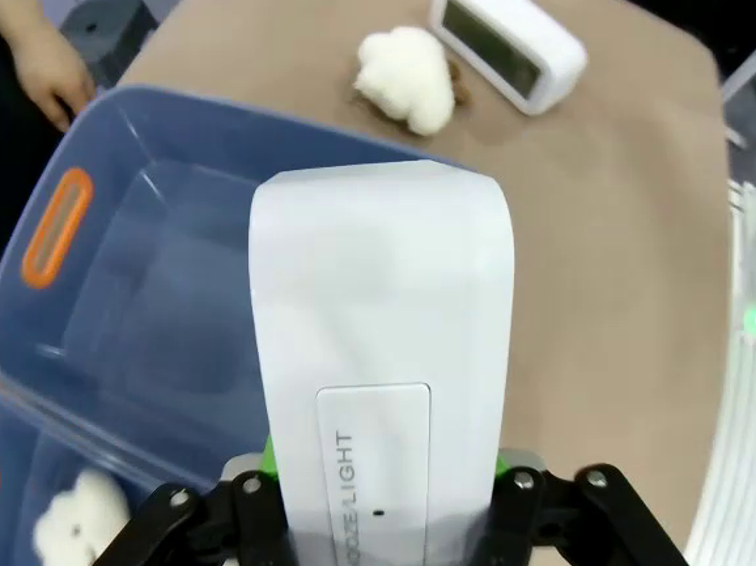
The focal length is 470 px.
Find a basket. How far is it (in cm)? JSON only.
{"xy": [144, 290], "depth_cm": 31.4}
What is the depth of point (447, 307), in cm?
8.4
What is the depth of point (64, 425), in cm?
20.1
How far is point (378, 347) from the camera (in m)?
0.085
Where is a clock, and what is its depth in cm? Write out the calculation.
Location: (378, 315)
Endpoints: (263, 382), (506, 364)
Span in the image = sqrt((506 - 263)^2 + (382 - 364)^2) = 244 px
Actual span ≈ 4.7 cm
Depth = focal length * actual span / span in the image = 470 * 4.7 / 244 = 9.1 cm
